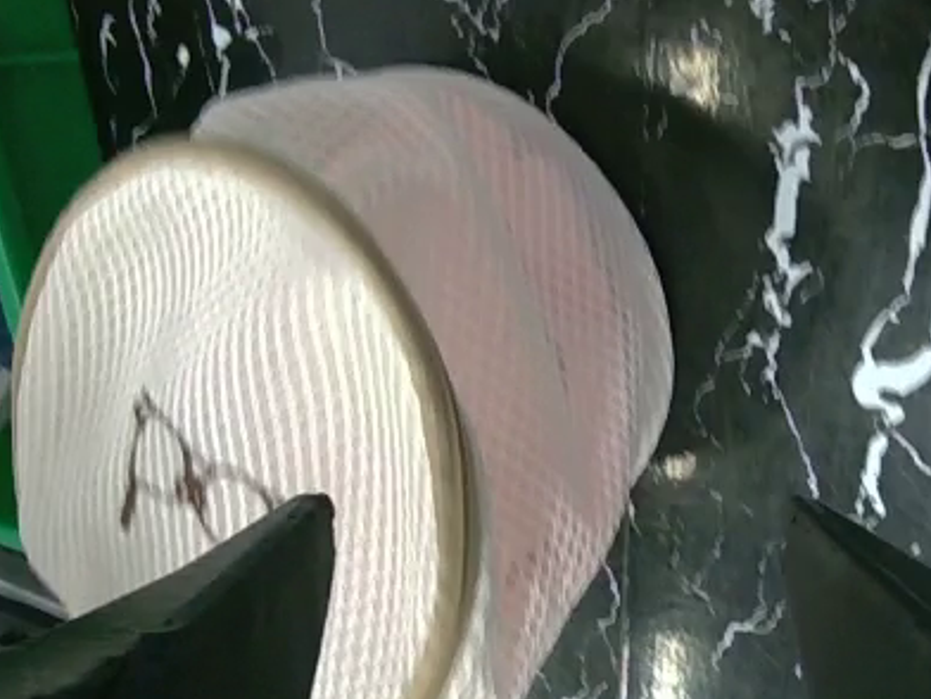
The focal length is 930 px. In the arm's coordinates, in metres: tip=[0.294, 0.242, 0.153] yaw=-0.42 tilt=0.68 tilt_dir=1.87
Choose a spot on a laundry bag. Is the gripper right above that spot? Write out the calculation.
Laundry bag: at (376, 296)
Spot straight below the gripper: (789, 306)
Gap right in the picture ≈ -0.054 m
Gap up in the picture ≈ 0.025 m
Picture right, in the arm's axes = (cos(yaw), sin(yaw)) = (cos(-0.42), sin(-0.42)) = (0.913, -0.408)
Picture up, in the arm's axes = (-sin(yaw), cos(yaw)) = (0.408, 0.913)
Move = gap right · picture right + gap up · picture up = -0.054 · (0.913, -0.408) + 0.025 · (0.408, 0.913) = (-0.039, 0.045) m
Target = tip + move = (0.294, 0.242) + (-0.039, 0.045) = (0.255, 0.287) m
Length of the move = √((-0.039)² + 0.045²) = 0.060 m
Lined up (within 0.02 m)? 0.060 ≥ 0.02, so no
